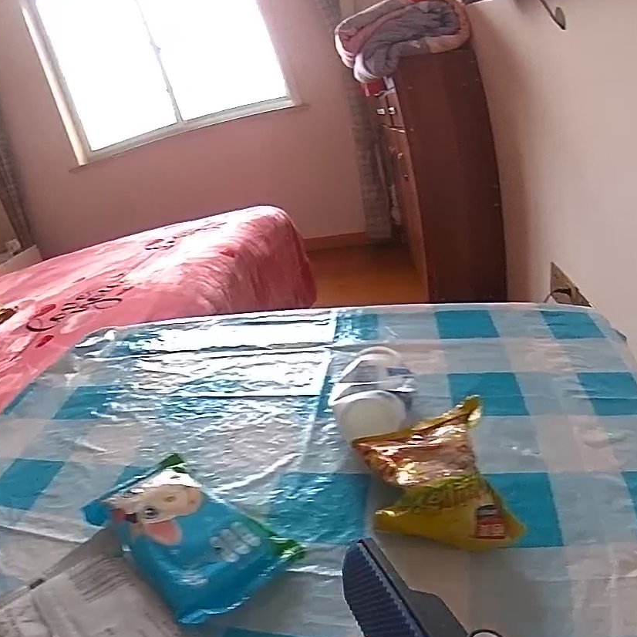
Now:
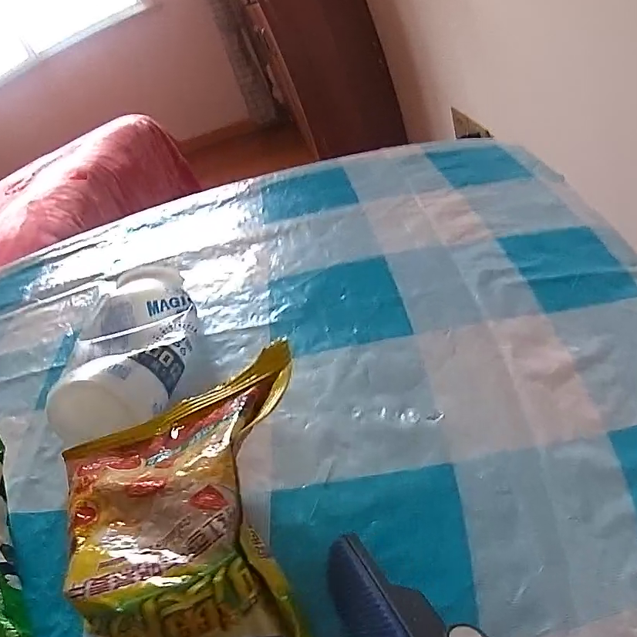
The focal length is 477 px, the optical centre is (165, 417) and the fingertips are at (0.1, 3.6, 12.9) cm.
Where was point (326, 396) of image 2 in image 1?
[485, 436]
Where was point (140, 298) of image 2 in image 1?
[382, 365]
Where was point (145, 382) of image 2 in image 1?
[400, 406]
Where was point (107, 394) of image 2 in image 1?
[383, 407]
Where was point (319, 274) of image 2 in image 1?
[477, 375]
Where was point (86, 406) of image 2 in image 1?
[370, 412]
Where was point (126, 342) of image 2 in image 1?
[376, 387]
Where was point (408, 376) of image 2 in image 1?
[526, 433]
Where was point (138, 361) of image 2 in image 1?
[395, 395]
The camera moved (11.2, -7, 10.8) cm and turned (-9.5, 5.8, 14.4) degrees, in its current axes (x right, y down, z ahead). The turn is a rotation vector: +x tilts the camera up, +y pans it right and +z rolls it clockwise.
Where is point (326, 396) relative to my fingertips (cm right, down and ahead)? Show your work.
In image 1: (485, 436)
Lens distortion: too large to triangulate
Estimated depth: about 15.5 cm
Right of the camera: about 5.5 cm
Down from the camera: about -0.7 cm
Offset = (right, down, depth) - fingertips = (5.5, -0.7, 15.5) - (0.1, 3.6, 12.9) = (5.4, -4.3, 2.6) cm
Would closing now pinch that exact spot? no
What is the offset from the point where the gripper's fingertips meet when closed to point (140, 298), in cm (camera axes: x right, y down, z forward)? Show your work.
In image 1: (382, 365)
Lens distortion: too large to triangulate
Estimated depth: about 20.2 cm
Right of the camera = (x - centre x) * depth / focal length = (140 - 165) * 20.2 / 477 = -1.1 cm
Down from the camera = (y - centre y) * depth / focal length = (298 - 417) * 20.2 / 477 = -5.0 cm
Offset = (right, down, depth) - fingertips = (-1.1, -5.0, 20.2) - (0.1, 3.6, 12.9) = (-1.2, -8.6, 7.3) cm
Would closing now pinch that exact spot? no
